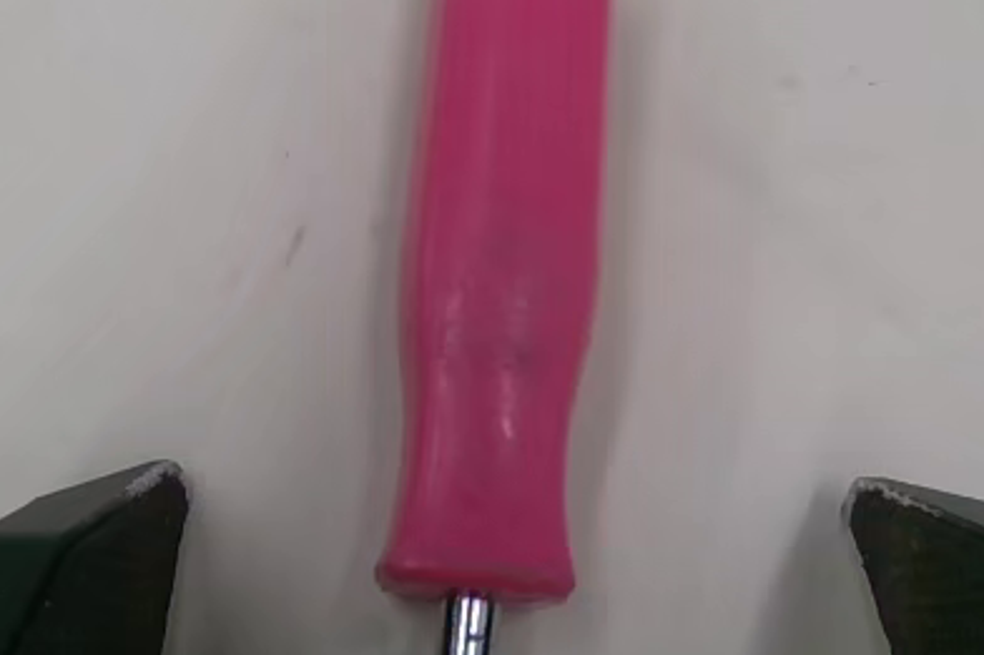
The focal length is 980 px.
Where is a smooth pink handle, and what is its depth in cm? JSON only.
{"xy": [500, 277], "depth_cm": 9.7}
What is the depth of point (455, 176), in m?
0.10
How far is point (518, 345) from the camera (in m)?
0.10
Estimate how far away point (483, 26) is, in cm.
10.3
